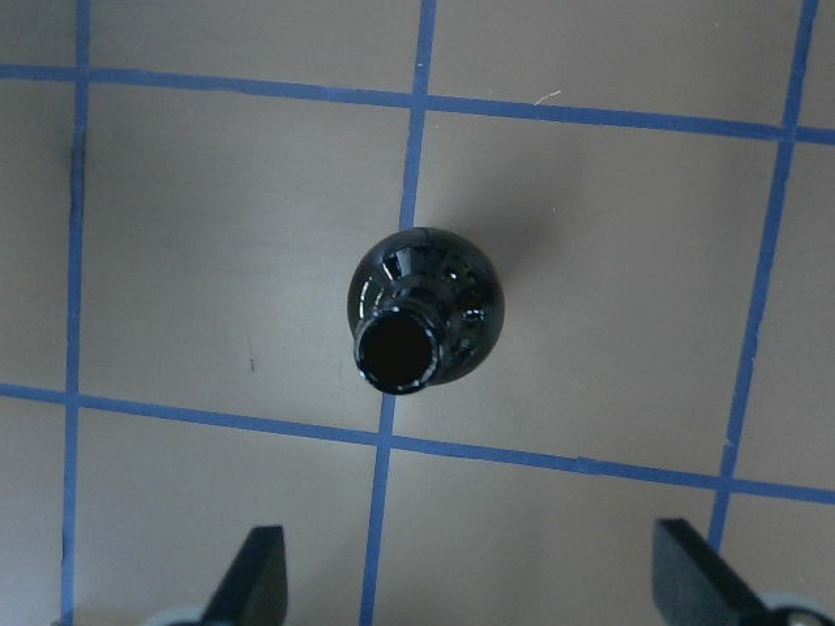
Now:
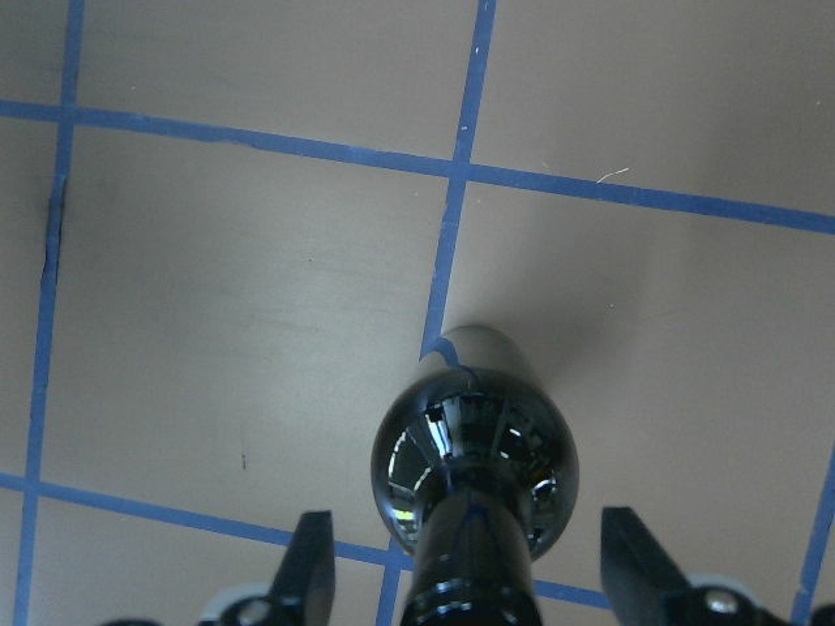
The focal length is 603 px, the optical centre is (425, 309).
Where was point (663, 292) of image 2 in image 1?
[596, 195]
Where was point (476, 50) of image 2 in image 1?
out of view
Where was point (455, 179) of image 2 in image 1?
[416, 109]
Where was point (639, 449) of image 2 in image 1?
[584, 331]
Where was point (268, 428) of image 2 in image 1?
[270, 334]
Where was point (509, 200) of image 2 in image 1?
[462, 124]
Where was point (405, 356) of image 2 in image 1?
hidden
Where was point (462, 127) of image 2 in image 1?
[418, 64]
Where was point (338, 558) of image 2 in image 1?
[336, 442]
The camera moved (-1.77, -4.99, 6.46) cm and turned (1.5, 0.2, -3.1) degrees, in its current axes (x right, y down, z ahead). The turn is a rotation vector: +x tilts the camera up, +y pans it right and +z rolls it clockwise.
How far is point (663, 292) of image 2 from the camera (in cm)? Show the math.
Same point in image 1: (596, 195)
Lens distortion: small
Corrected for the turn = (596, 195) rotated by (-1.5, -0.2, 3.1) degrees = (598, 221)
Shift in y = 221 - 292 = -71 px
Pixels from centre = 221 - 309 = -88 px
Depth = (focal length * move down - pixels from centre * move ahead) / shift = (603 * (-4.99) - (-88) * 6.46) / (-71) = (-3008.97 - (-568.48)) / (-71) = -2440.49 / (-71) = 34.4 cm
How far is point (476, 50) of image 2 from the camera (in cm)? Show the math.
Same point in image 1: out of view, so can't triangulate
Depth: about 33.9 cm
